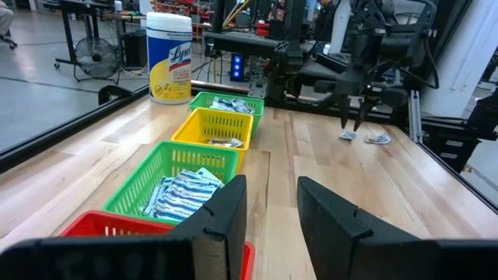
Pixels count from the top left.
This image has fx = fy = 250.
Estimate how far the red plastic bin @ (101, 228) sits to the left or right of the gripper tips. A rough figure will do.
From here, 149 mm to the left.
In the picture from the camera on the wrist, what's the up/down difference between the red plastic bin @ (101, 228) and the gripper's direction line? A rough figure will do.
Nudge it 98 mm down.
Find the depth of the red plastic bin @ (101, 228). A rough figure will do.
The red plastic bin @ (101, 228) sits about 231 mm away.
